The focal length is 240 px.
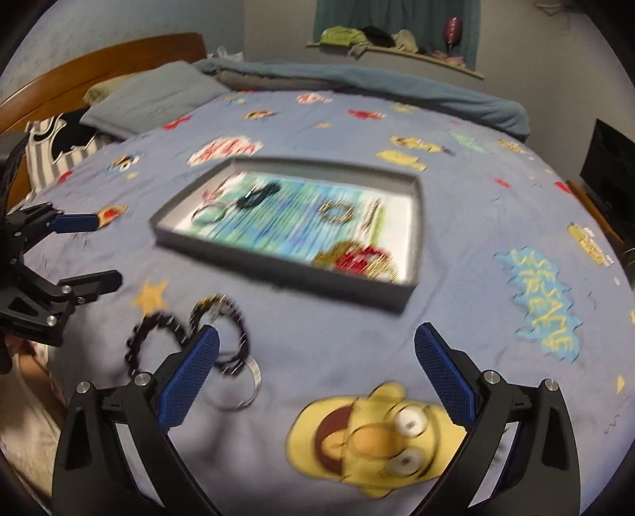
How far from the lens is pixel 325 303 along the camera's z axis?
19.7 cm

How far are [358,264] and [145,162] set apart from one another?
55.1 centimetres

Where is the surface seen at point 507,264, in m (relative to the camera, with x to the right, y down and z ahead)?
(0.230, 0.005, 0.224)

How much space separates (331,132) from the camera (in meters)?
0.524

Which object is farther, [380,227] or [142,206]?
[142,206]

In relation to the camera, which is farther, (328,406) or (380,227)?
(380,227)

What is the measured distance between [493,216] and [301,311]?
31.4 cm

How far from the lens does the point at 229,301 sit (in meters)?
0.201

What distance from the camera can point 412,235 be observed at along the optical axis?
24.5 cm

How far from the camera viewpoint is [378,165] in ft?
1.271

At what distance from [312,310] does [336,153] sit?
33.4 cm

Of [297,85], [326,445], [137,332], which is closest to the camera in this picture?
[326,445]

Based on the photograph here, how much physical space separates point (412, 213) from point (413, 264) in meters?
0.106

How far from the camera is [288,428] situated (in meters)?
0.135

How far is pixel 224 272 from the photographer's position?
0.734ft

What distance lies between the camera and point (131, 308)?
0.199m

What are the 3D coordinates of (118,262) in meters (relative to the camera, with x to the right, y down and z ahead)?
(-0.246, 0.003, 0.235)

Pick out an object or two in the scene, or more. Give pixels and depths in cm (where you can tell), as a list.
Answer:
- rolled blue duvet [377, 85]: 90.3 cm
- wooden headboard [99, 76]
- grey pillow [155, 99]: 68.2 cm
